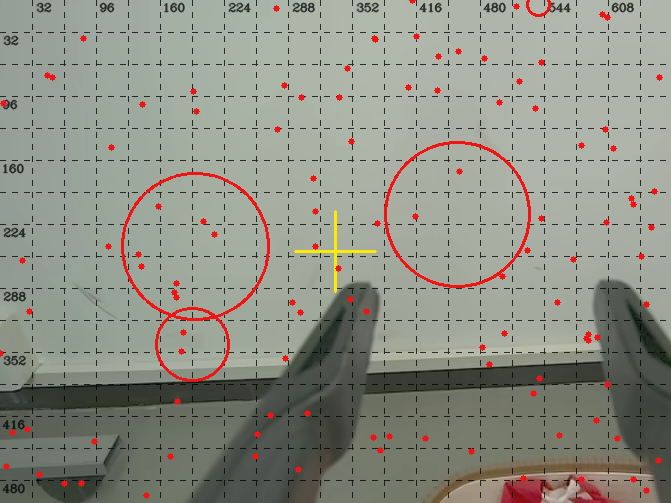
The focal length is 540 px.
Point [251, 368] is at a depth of 779 mm.
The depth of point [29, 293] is 765 mm.
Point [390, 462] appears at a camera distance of 683 mm.
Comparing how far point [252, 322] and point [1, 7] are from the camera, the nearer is point [1, 7].
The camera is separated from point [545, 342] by 712 mm.
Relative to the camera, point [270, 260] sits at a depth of 695 mm.
